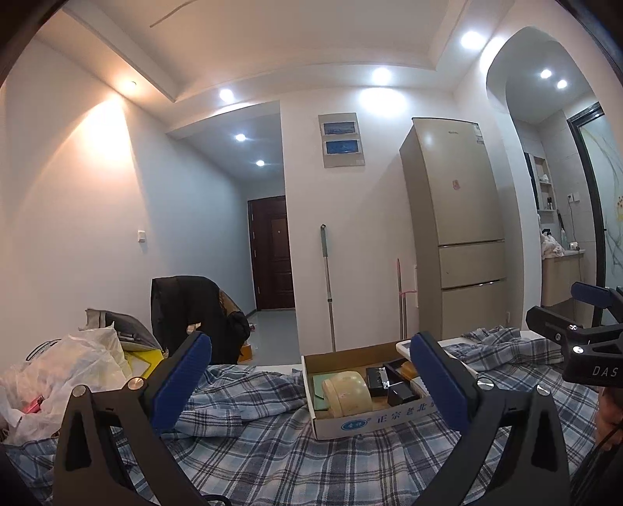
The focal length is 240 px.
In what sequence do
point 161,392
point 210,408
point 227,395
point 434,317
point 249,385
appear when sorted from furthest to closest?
point 434,317 > point 249,385 > point 227,395 > point 210,408 > point 161,392

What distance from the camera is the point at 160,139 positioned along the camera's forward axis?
184.0 centimetres

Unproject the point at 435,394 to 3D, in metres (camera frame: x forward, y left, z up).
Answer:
(0.076, -0.050, -0.053)

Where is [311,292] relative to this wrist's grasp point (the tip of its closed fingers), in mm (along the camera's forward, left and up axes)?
(1640, 0, -183)

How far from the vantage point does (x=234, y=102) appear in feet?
5.941

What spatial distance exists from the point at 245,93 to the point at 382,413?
2.353 metres

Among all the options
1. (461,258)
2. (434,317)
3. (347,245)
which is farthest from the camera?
(347,245)

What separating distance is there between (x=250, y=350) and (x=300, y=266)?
42.78 inches

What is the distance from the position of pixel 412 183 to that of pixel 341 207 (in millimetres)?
559

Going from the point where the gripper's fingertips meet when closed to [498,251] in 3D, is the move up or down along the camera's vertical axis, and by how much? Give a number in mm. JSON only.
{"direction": "up", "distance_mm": 104}

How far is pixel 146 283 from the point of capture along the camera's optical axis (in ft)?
5.602

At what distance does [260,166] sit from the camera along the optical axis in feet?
11.667

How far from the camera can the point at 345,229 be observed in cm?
174.5

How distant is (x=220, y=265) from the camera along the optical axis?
323.0cm

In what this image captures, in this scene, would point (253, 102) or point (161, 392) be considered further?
point (253, 102)

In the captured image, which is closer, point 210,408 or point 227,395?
point 210,408

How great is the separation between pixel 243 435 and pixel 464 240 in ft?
4.620

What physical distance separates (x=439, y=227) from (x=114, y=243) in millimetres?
2211

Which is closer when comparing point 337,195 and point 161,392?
point 161,392

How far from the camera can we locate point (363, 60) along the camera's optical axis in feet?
4.543

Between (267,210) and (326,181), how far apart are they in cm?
288.9

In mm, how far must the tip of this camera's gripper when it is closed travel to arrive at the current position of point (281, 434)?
217

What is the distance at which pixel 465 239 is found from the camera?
118.7cm

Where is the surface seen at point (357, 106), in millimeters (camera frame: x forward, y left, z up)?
(1713, -395, 1348)

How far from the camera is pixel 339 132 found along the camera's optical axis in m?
1.727

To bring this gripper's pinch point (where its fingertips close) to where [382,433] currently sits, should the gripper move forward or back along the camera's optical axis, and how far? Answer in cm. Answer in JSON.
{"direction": "forward", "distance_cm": 10.0}

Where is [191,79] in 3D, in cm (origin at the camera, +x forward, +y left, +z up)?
(144.5, 105.7, 161.1)
